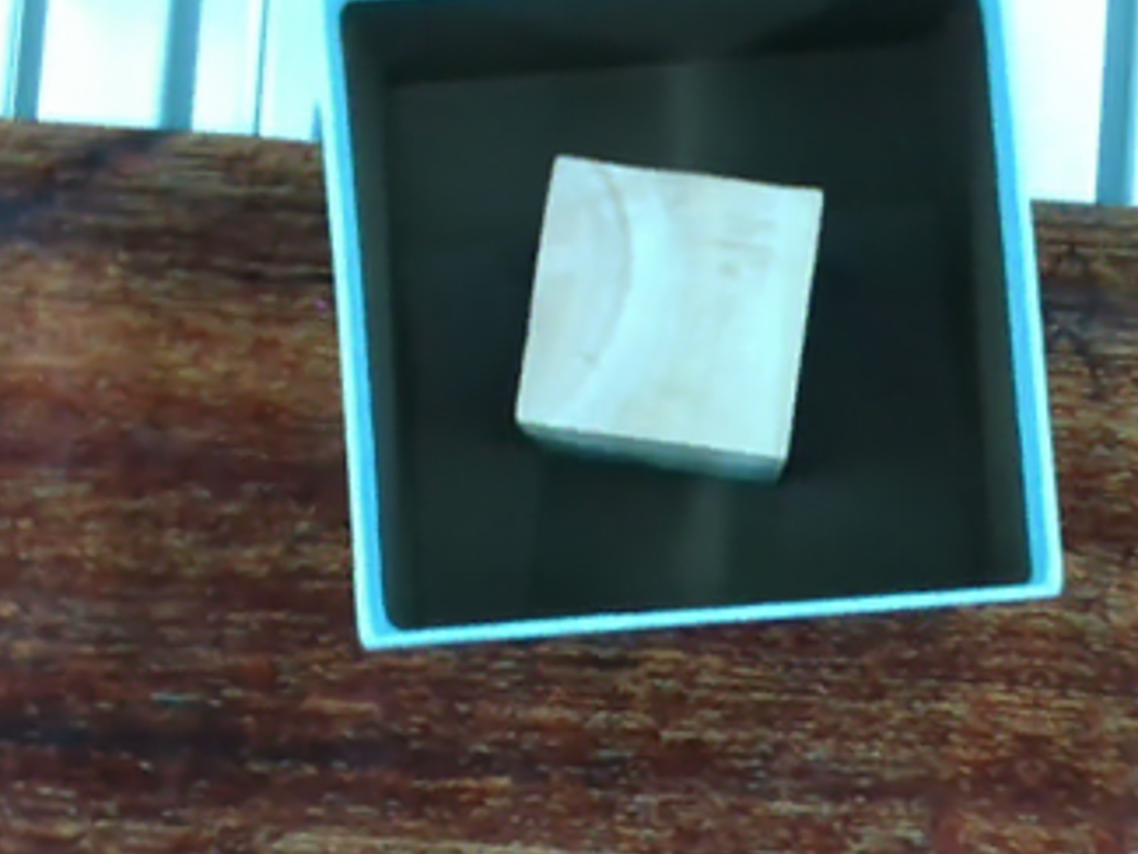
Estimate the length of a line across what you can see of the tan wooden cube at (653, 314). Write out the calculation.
Actual size ≈ 6.0 cm
Edge pixels: (530, 297), (804, 337)
Apparent size = sqrt((804 - 530)^2 + (337 - 297)^2) = 277 px
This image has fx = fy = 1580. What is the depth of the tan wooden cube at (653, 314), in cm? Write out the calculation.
Distance = focal length * actual size / apparent size = 1580 * 6.0 / 277 = 34.2 cm
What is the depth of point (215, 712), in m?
0.401
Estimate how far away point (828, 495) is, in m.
0.399
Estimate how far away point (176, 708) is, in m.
0.401
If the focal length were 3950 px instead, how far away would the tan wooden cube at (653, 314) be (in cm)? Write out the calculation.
Distance = focal length * actual size / apparent size = 3950 * 6.0 / 277 = 85.6 cm
